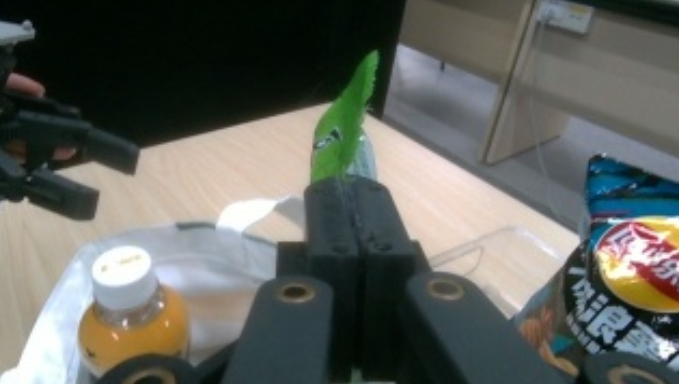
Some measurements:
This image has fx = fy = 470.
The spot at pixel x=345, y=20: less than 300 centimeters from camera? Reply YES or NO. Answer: YES.
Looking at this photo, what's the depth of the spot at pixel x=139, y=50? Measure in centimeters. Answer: Depth: 124.5 centimeters.
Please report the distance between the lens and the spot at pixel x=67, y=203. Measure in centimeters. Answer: 27.2 centimeters, roughly.
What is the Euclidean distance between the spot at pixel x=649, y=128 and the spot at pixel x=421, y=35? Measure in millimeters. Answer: I'd say 916 millimeters.
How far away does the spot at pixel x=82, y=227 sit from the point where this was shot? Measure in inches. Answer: Looks like 19.2 inches.
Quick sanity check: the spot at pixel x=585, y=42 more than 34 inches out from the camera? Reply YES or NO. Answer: YES.
